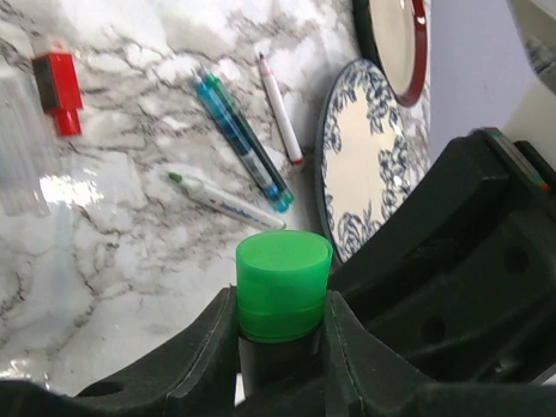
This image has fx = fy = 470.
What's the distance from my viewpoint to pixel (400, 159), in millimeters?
538
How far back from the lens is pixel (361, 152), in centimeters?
47.2
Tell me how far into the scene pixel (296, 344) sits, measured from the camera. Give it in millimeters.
138
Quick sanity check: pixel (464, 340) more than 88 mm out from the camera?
yes
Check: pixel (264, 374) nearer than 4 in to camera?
no
